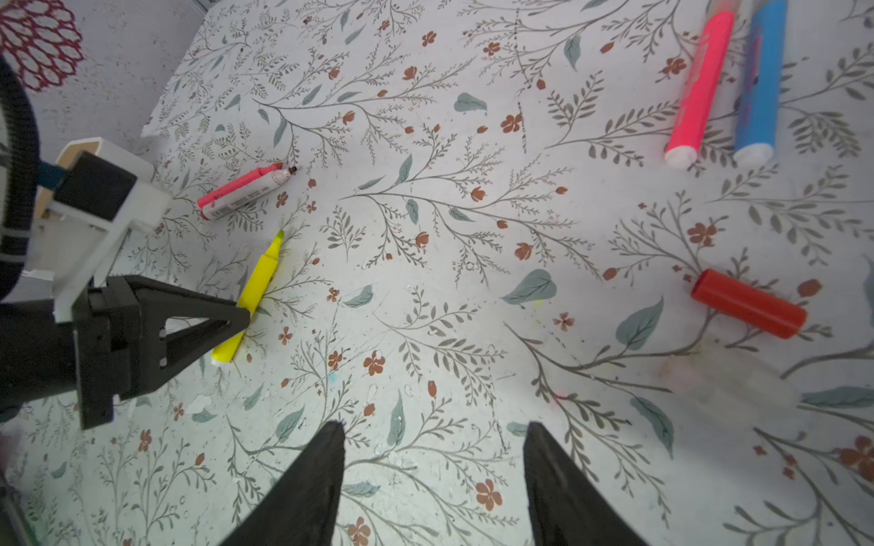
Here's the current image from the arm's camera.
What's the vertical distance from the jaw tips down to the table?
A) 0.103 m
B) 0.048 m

A)

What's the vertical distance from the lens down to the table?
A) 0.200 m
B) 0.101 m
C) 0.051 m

A)

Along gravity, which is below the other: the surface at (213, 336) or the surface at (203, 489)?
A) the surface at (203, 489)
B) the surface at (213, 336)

A)

